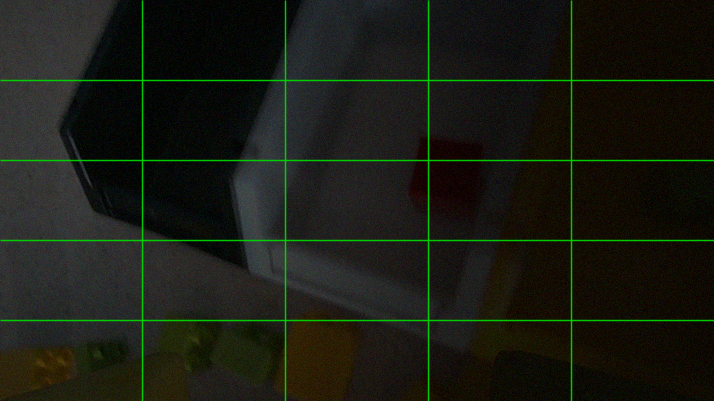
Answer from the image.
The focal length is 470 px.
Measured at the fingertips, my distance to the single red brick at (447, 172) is 156 mm.
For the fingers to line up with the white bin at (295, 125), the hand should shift 21 mm left.
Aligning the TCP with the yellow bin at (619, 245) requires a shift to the right.
